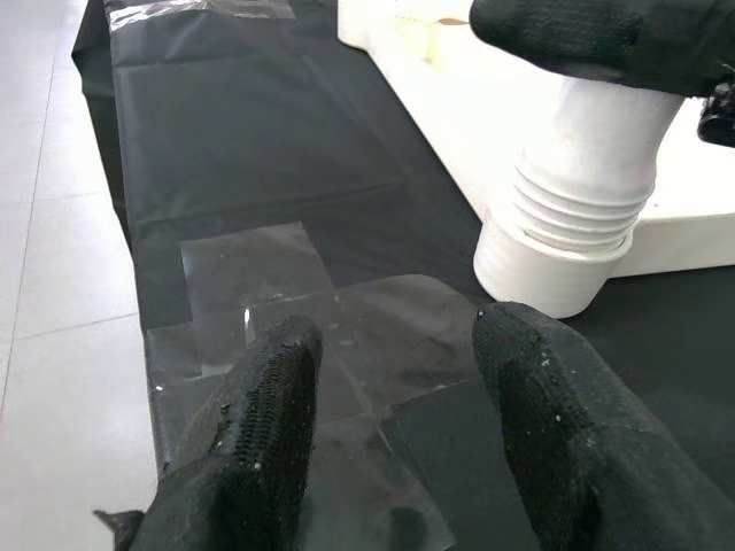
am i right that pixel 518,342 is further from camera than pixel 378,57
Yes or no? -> No.
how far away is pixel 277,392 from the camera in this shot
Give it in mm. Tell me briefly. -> 69mm.
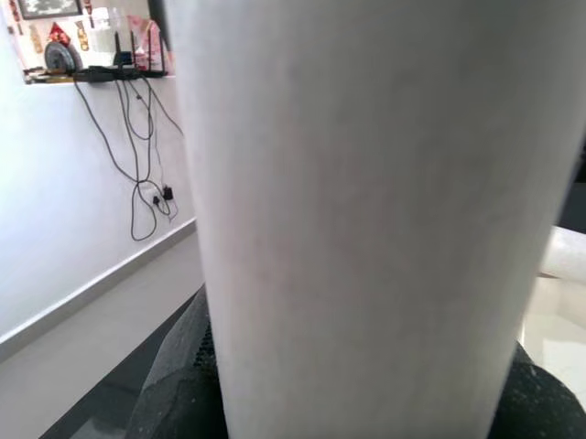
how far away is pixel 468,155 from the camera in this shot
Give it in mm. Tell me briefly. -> 43mm.
